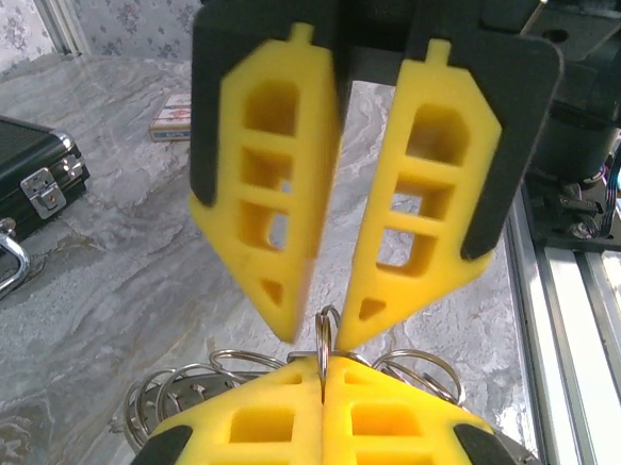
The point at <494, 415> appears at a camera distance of 23.8 cm.
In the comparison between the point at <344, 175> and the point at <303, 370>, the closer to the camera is the point at <303, 370>.
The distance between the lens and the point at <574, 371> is 25.6 cm.
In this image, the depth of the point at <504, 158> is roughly 7.4 cm.
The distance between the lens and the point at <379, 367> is 26.3 cm.
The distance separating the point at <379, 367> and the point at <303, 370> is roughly 19.4 cm.
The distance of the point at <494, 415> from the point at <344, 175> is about 24.6 cm.
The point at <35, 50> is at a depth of 71.7 cm.
